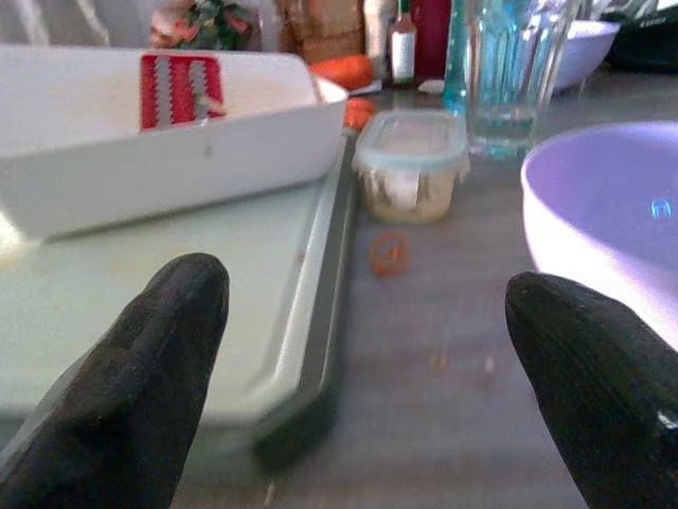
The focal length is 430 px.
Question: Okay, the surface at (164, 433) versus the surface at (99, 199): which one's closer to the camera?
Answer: The surface at (164, 433).

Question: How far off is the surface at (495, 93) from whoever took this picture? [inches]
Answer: Approx. 13.1 inches.

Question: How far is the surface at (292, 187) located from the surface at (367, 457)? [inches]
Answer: Approx. 6.7 inches.

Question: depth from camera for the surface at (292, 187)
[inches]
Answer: Approx. 10.4 inches.

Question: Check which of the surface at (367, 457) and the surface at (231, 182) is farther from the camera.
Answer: The surface at (231, 182).

